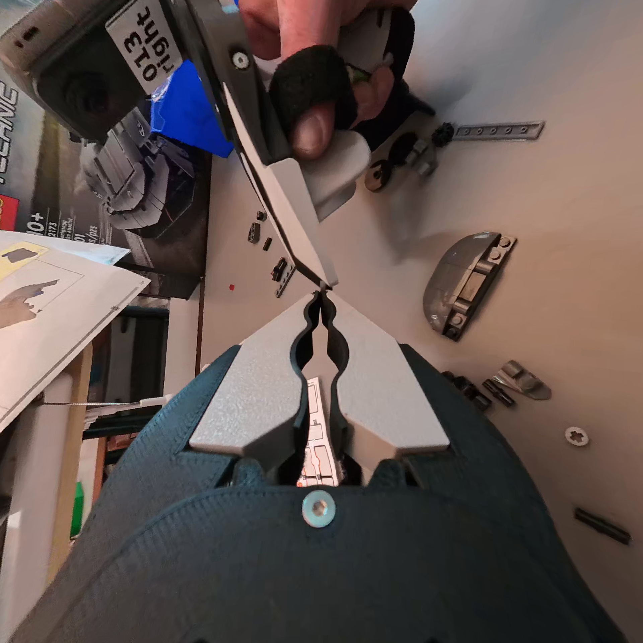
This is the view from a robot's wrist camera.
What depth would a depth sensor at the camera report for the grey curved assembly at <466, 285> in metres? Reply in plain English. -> Roughly 0.152m from the viewpoint.
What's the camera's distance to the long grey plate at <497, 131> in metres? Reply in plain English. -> Approximately 0.157m.
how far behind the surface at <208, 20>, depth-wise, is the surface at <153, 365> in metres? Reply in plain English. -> Around 1.068m deeper.
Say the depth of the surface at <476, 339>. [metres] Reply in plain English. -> It's 0.157m away.
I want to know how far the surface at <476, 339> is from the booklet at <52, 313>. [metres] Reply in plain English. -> roughly 0.314m
